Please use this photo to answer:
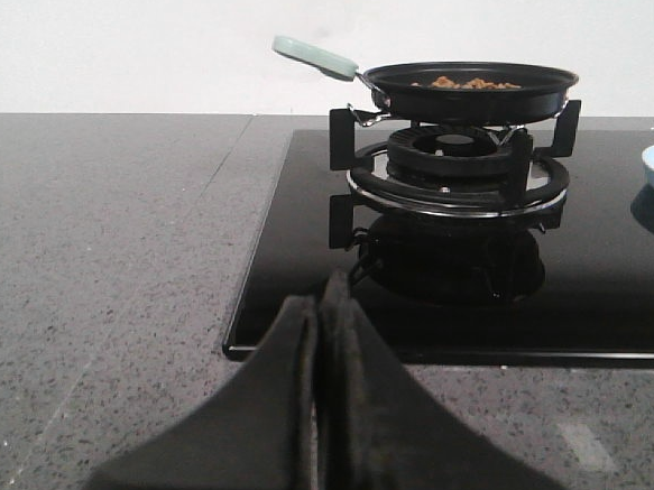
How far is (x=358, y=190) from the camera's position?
1.417 ft

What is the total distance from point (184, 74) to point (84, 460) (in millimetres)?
581

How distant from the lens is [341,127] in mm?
425

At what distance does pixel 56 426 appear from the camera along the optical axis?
0.718ft

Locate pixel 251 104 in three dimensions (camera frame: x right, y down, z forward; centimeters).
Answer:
(-9.9, -18.4, 71.2)

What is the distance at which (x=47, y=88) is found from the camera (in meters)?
0.705

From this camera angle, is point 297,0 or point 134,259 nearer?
point 134,259

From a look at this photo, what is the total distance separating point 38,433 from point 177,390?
0.052 meters

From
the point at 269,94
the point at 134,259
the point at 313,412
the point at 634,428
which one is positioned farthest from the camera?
the point at 269,94

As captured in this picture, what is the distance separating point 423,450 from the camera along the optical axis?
66mm

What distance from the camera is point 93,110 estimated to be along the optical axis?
71.8cm

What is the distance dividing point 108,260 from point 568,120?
0.382 metres

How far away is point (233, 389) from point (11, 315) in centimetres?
25.7

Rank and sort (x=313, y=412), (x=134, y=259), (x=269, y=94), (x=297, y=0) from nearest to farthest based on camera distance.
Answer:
1. (x=313, y=412)
2. (x=134, y=259)
3. (x=297, y=0)
4. (x=269, y=94)

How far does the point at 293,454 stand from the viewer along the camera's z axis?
65 mm

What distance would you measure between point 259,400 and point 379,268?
25.1cm

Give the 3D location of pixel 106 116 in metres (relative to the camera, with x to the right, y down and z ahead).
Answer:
(-0.285, -0.167, 0.706)

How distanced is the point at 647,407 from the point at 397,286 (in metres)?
0.127

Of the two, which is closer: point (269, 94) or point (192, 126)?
point (192, 126)

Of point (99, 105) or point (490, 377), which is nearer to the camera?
point (490, 377)

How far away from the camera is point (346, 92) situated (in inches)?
27.65

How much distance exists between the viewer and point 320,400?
0.351ft

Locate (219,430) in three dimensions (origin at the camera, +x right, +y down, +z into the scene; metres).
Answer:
(-0.013, 0.022, 0.068)
